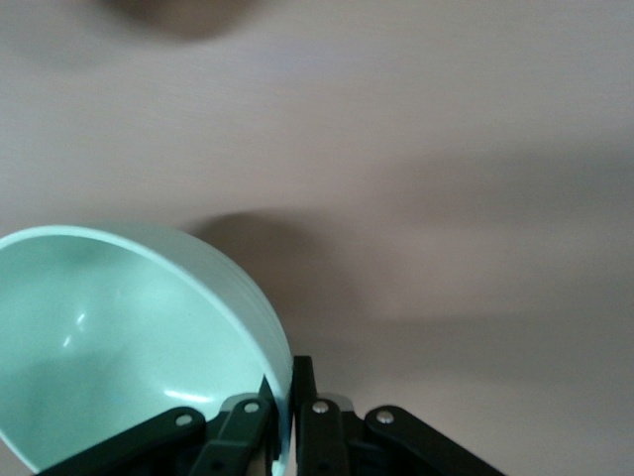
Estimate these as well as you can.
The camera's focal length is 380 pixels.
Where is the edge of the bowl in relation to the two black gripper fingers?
Between the two fingers.
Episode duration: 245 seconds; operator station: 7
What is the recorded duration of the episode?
The recorded duration of the episode is 245 seconds.
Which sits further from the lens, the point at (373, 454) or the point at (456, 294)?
the point at (456, 294)
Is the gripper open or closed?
The gripper is closed on the wall of the bowl.
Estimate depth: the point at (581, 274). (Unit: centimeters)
around 17.0 centimeters
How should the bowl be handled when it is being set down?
It should be kept steady and lowered gently onto a flat surface before being released.
